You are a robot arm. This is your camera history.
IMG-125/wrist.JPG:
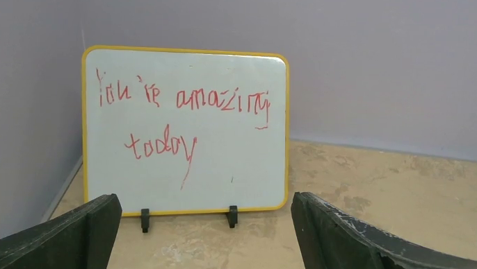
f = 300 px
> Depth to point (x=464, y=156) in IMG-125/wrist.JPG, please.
82.3 cm
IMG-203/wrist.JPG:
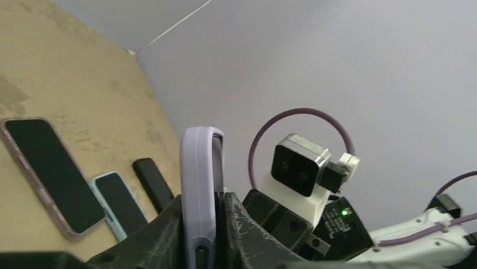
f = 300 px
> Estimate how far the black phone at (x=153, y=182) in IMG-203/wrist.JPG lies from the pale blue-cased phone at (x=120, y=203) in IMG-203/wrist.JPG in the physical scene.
12.9 cm
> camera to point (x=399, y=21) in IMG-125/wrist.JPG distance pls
62.7 cm
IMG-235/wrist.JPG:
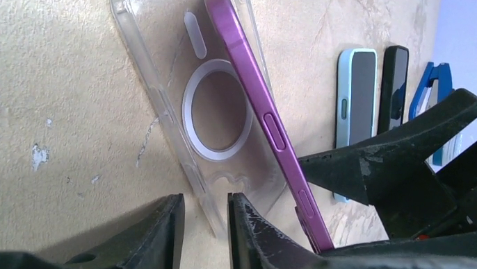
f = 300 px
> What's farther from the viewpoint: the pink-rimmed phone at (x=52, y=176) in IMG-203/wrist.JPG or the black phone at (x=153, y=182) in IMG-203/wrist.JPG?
the black phone
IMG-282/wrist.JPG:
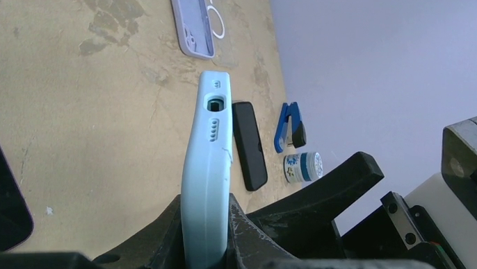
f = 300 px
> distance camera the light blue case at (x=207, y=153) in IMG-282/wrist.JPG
8.1 cm
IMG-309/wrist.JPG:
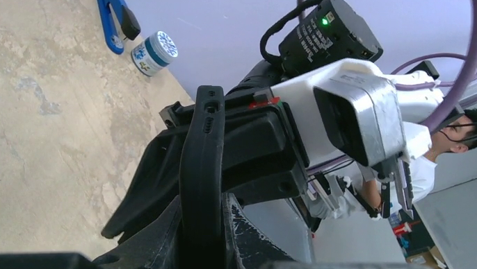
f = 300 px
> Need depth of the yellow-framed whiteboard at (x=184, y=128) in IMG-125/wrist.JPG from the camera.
49.9 cm
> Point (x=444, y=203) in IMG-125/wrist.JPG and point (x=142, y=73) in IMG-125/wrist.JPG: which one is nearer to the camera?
point (x=142, y=73) in IMG-125/wrist.JPG
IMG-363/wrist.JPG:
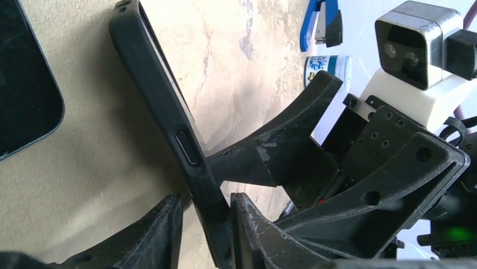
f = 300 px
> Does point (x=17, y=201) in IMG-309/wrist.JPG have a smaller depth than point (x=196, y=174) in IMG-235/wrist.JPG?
no
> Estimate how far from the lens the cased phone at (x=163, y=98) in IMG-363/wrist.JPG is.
12.8 cm
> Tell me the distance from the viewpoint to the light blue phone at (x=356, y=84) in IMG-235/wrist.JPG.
28.6 cm
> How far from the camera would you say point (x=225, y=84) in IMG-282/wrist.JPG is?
10.9 cm
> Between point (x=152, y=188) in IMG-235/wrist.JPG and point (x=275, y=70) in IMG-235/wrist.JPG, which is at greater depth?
point (x=275, y=70) in IMG-235/wrist.JPG
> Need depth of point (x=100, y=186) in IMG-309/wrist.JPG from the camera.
37.5 cm
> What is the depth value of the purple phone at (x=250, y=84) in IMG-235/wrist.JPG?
11.0 cm
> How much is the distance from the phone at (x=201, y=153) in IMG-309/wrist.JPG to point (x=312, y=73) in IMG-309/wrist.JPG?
12.4 cm
